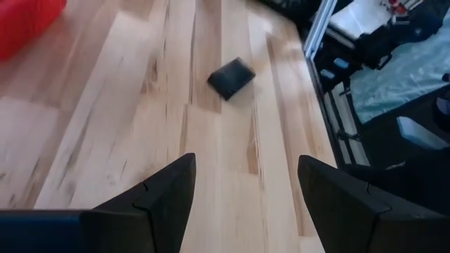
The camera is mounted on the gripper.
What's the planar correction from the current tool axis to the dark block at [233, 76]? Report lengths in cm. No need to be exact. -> 0 left, 2 up
